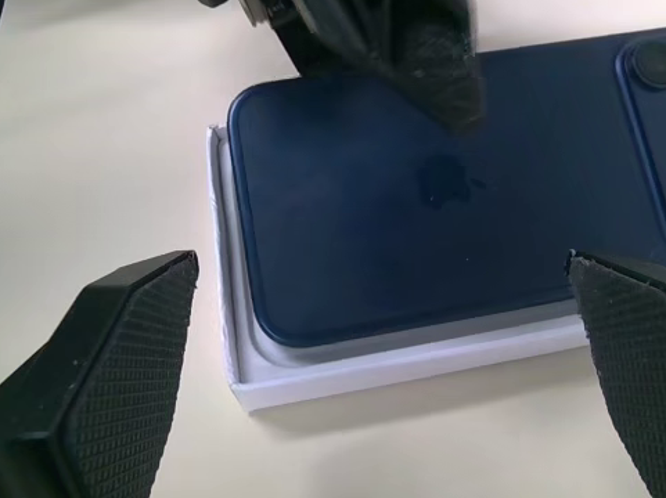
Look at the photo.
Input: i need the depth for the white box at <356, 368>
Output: Its depth is about 14.0 centimeters.
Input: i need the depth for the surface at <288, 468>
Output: Its depth is about 13.7 centimeters.
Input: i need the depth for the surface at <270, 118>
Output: Its depth is about 14.9 centimeters.
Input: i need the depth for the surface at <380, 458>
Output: Its depth is about 13.7 centimeters.
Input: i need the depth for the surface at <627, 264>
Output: Its depth is about 8.5 centimeters.
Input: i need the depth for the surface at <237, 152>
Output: Its depth is about 14.7 centimeters.
